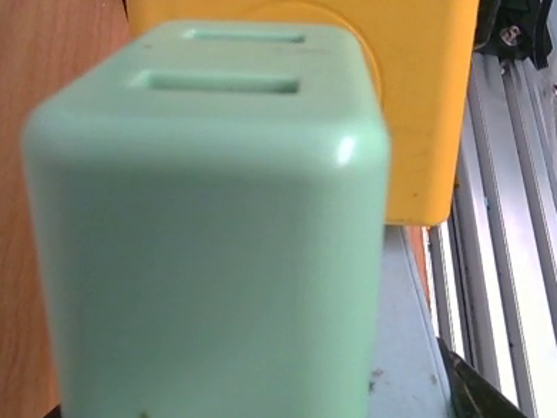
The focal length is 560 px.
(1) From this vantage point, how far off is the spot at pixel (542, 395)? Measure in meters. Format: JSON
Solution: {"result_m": 0.291}
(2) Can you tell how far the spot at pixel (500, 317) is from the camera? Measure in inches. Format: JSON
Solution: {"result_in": 12.0}
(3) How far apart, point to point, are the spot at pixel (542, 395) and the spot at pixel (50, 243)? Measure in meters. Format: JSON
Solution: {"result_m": 0.305}
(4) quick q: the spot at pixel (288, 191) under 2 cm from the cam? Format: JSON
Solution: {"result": false}
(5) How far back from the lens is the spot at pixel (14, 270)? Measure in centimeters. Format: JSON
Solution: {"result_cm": 26.0}
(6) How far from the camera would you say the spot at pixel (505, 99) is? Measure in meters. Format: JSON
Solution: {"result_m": 0.372}
